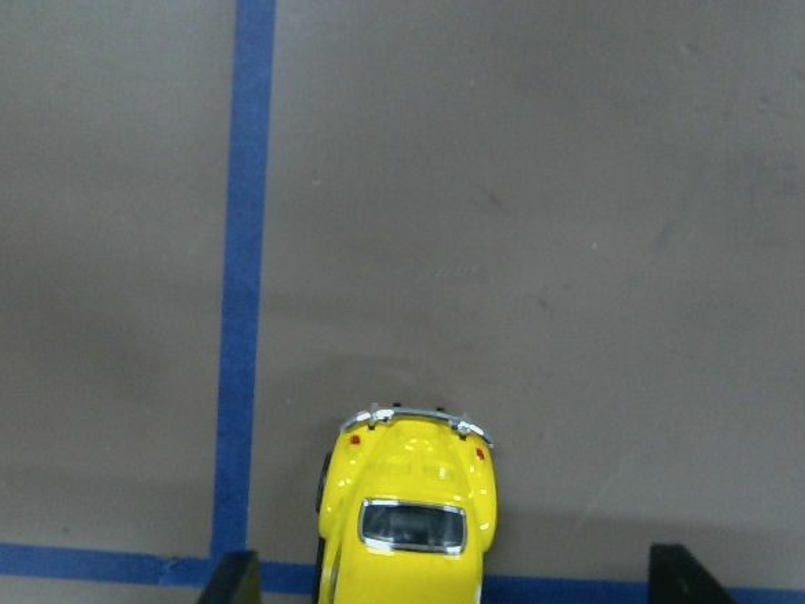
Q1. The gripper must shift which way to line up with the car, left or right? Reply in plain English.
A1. From what I can see, left.

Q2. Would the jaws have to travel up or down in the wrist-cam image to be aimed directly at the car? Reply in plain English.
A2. Up.

